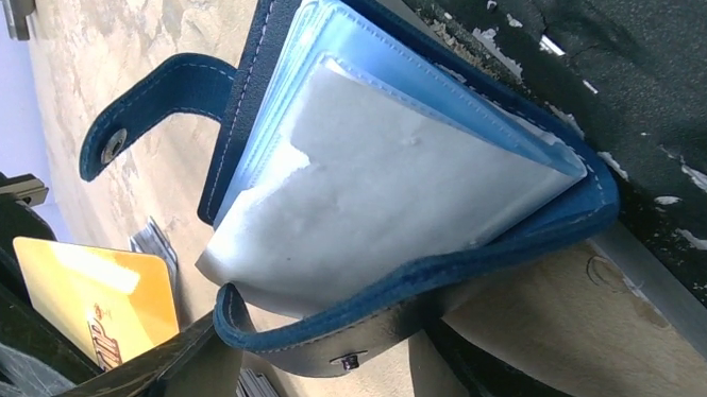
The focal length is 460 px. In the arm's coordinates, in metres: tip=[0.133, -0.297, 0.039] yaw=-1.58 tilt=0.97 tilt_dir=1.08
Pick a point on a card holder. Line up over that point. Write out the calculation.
Card holder: at (318, 347)
Spot straight below the gripper: (388, 287)
Error right in the picture: about 0.039 m (measured parallel to the ground, though from here the point appears left of the landing spot)
Error up in the picture: about 0.026 m (measured parallel to the ground, though from here the point appears below the landing spot)
Picture right, in the arm's axes = (cos(yaw), sin(yaw)) = (cos(-1.58), sin(-1.58)) = (-0.009, -1.000)
Picture up, in the arm's axes = (-sin(yaw), cos(yaw)) = (1.000, -0.009)
Move = error right * picture right + error up * picture up = 0.039 * (-0.009, -1.000) + 0.026 * (1.000, -0.009) = (0.026, -0.039) m
Goal = tip + move = (0.133, -0.297) + (0.026, -0.039) = (0.159, -0.336) m
Length of the move = sqrt(0.026^2 + (-0.039)^2) = 0.047 m
Lined up to begin with (within 0.02 m)? 0.047 >= 0.02, so no
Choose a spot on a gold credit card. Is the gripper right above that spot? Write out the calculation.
Gold credit card: at (99, 288)
Spot straight below the gripper: (388, 287)
Error right in the picture: about -0.023 m
Error up in the picture: about 0.020 m
Picture right, in the arm's axes = (cos(yaw), sin(yaw)) = (cos(-1.58), sin(-1.58)) = (-0.009, -1.000)
Picture up, in the arm's axes = (-sin(yaw), cos(yaw)) = (1.000, -0.009)
Move = error right * picture right + error up * picture up = -0.023 * (-0.009, -1.000) + 0.020 * (1.000, -0.009) = (0.020, 0.023) m
Goal = tip + move = (0.133, -0.297) + (0.020, 0.023) = (0.153, -0.274) m
Length of the move = sqrt(0.020^2 + 0.023^2) = 0.030 m
Lined up (within 0.02 m)? 0.030 >= 0.02, so no
